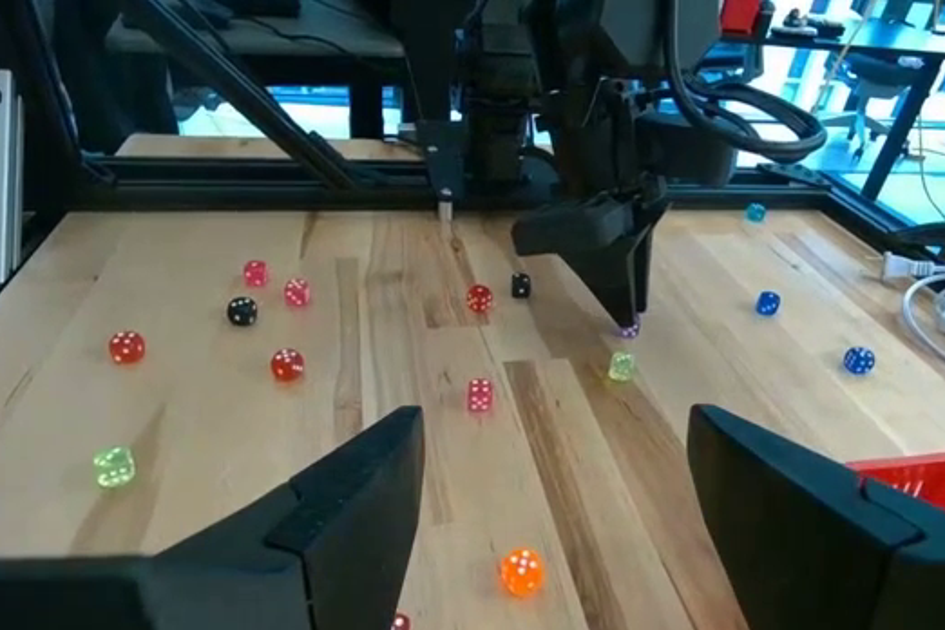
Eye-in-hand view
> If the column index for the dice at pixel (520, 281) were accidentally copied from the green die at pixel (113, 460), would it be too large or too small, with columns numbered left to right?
too small
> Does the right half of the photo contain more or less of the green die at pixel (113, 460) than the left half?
less
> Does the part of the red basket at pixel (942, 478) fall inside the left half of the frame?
no
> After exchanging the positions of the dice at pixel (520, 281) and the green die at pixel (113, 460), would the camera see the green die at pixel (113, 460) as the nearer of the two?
no
